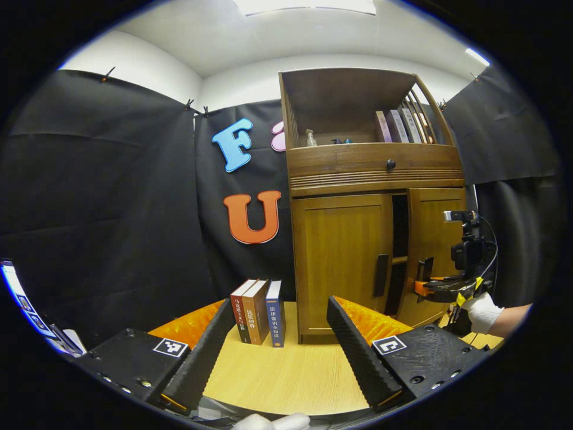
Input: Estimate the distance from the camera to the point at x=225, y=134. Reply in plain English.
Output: The point at x=225, y=134 sits about 39.7 inches away.
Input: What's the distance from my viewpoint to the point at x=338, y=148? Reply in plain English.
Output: It's roughly 19.0 inches from the lens.
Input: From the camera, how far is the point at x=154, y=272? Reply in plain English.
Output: Somewhere near 26.8 inches.
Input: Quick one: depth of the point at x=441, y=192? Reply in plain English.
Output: Maybe 16.4 inches.
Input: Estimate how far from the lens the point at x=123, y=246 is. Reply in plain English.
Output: Somewhere near 22.0 inches.
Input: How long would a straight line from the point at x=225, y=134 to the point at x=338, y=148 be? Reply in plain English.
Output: Just about 31.7 inches.
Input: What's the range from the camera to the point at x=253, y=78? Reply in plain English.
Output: Looks like 41.8 inches.
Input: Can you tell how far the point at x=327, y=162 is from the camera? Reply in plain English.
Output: Approximately 19.2 inches.
